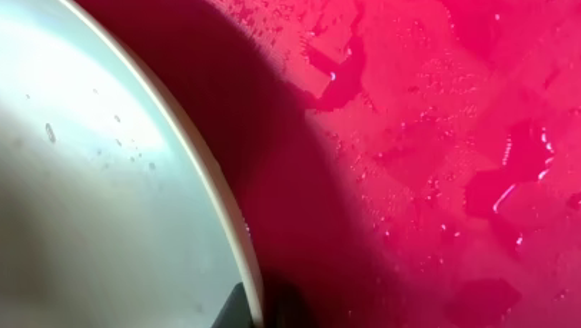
Input: What's the camera depth reading for the spot at pixel (508, 109), in millimeters? Digits only.
Output: 79
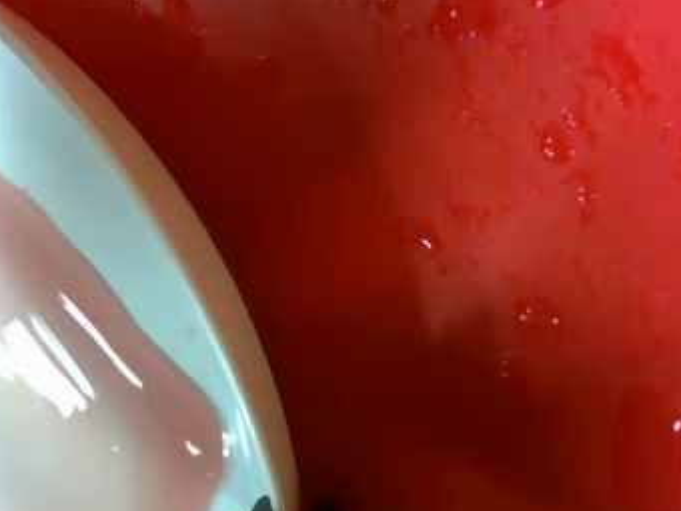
Input: What's the camera depth reading for the spot at pixel (201, 505), in millimeters? Digits only.
Output: 98
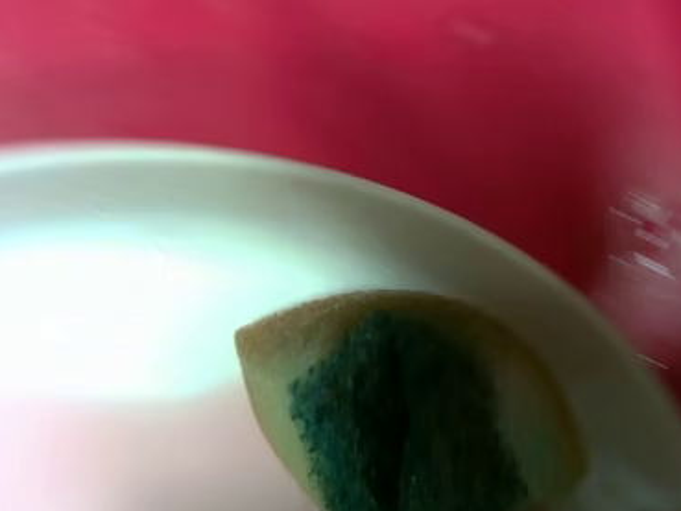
Input: What's the camera depth reading for the spot at pixel (537, 91), in millimeters? Digits only.
Output: 105
